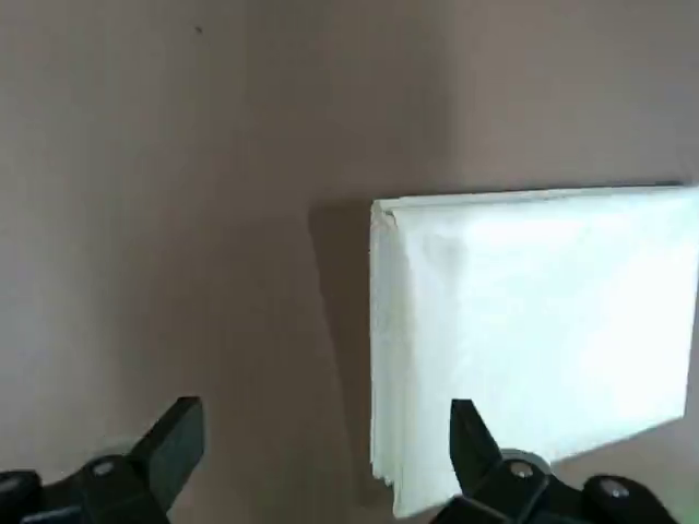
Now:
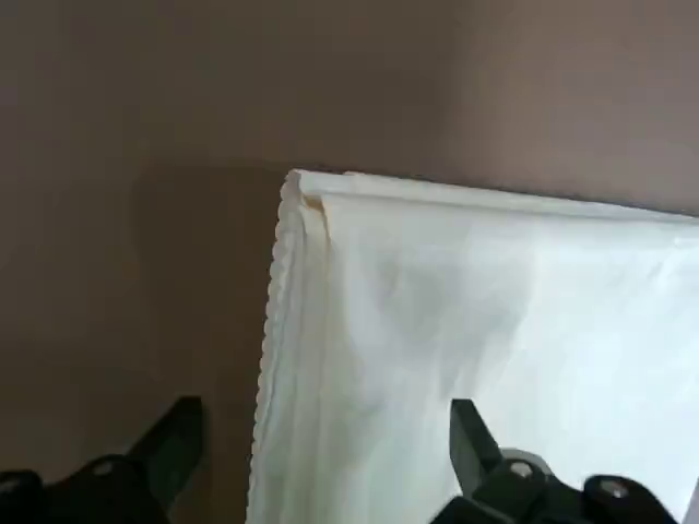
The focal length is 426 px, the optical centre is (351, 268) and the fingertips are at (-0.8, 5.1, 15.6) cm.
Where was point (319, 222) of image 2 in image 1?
[392, 224]
